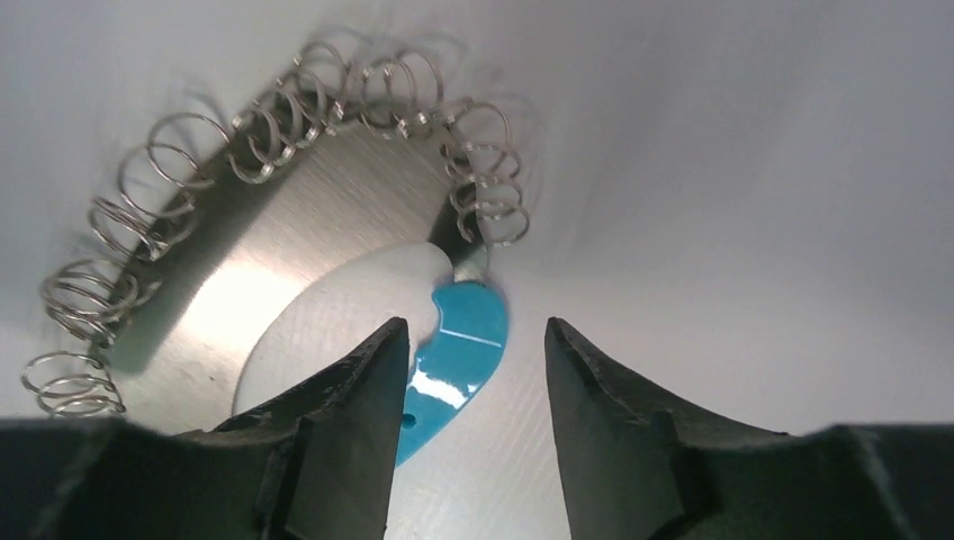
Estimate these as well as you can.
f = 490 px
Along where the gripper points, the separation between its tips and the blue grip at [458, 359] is 0.006 m.
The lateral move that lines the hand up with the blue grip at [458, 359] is 0.006 m left.
